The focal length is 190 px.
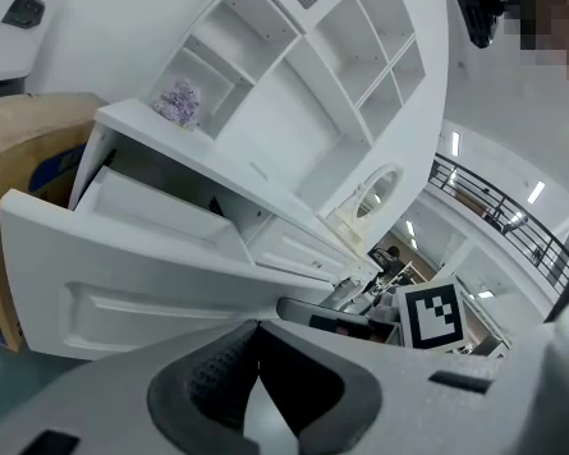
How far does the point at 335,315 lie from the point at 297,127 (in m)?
1.020

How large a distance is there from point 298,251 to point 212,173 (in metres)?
0.366

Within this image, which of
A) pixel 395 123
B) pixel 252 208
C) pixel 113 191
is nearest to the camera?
pixel 113 191

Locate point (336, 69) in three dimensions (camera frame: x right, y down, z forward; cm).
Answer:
(30.4, -83.0, 86.0)

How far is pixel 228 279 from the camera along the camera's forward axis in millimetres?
154

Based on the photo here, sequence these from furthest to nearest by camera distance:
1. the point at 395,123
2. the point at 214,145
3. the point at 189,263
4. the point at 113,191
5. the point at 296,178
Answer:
the point at 395,123, the point at 296,178, the point at 214,145, the point at 113,191, the point at 189,263

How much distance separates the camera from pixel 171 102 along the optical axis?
1.359 ft

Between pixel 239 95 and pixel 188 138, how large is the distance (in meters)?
0.349

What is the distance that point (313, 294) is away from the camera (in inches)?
10.74

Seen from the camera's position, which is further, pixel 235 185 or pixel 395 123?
pixel 395 123

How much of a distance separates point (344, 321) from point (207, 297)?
0.132 meters

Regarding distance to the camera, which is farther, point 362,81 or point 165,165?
point 362,81

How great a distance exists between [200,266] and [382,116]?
127.7cm

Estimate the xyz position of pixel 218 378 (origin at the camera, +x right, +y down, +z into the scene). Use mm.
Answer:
(-26, 65, 66)

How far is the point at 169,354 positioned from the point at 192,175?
79.5 centimetres

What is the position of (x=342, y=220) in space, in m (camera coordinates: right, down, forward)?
(0.466, -0.057, 1.561)

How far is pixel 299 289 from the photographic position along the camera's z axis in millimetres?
236

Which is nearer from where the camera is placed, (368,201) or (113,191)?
(113,191)

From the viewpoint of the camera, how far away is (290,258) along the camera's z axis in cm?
59.4

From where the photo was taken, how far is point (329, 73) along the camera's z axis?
0.647m

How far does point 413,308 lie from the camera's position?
15.2 cm

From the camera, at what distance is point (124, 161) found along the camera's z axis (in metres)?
0.475

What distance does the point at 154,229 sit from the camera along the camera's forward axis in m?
0.362
